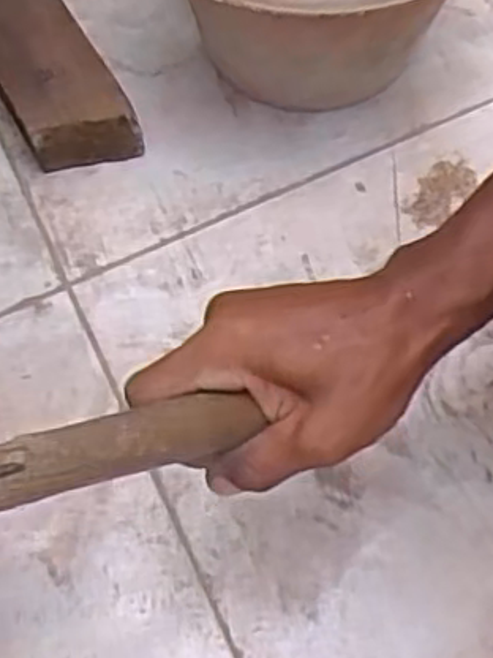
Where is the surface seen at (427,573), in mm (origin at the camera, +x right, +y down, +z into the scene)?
(91, 121, 495)

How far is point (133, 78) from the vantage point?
25.20 inches

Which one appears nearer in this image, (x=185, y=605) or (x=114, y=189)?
(x=185, y=605)

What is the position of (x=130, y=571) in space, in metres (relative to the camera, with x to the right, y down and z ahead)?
(-0.060, 0.123, 0.495)

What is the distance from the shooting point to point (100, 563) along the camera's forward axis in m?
0.50

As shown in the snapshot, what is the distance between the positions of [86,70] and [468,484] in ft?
1.09

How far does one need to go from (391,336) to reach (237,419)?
66 millimetres

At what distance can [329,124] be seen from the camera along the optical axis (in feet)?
2.00

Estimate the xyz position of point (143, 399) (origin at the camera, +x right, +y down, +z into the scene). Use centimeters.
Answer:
(-4.0, 2.6, 35.8)

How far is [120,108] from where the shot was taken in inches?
22.13

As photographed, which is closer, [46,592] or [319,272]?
[46,592]

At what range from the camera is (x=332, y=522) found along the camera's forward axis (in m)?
0.50

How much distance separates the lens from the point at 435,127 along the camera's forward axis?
0.61m

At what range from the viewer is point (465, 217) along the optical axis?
0.38 metres

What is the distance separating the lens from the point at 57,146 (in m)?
0.58

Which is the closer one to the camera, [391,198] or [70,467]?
[70,467]

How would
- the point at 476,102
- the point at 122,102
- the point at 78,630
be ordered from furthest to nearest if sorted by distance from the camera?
the point at 476,102 → the point at 122,102 → the point at 78,630

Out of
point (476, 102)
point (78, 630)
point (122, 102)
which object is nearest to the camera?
point (78, 630)

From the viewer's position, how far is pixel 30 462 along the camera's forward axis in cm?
30.8

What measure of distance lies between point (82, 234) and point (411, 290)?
280 millimetres

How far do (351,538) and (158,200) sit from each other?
0.782 feet

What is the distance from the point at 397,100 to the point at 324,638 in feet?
1.11

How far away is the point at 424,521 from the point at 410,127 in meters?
0.26
